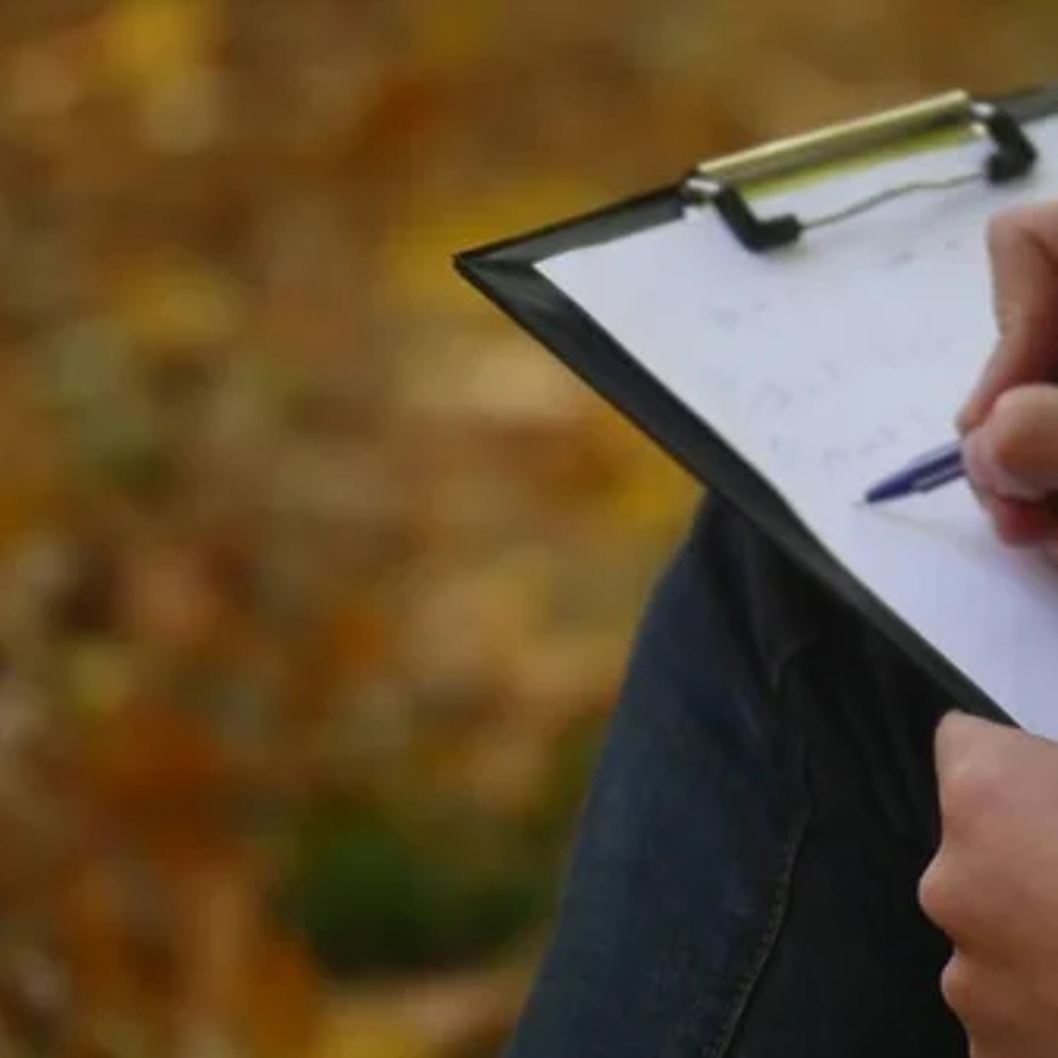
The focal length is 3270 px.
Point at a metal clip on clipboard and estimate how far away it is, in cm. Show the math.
Location: (852, 149)
Edge pixels: (692, 199), (1018, 124)
Size in the image = √((1018 − 692)² + (199 − 124)²) = 335 px
Physical size ≈ 9.0 cm
Depth = focal length × physical size ÷ size in the image = 3270 × 9.0 ÷ 335 = 87.9 cm
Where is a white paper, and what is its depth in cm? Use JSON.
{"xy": [996, 607], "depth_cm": 77.9}
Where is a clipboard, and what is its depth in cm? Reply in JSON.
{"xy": [770, 233], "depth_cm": 84.7}
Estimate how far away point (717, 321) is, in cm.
82.7
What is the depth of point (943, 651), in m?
0.77
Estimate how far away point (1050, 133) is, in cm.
89.6
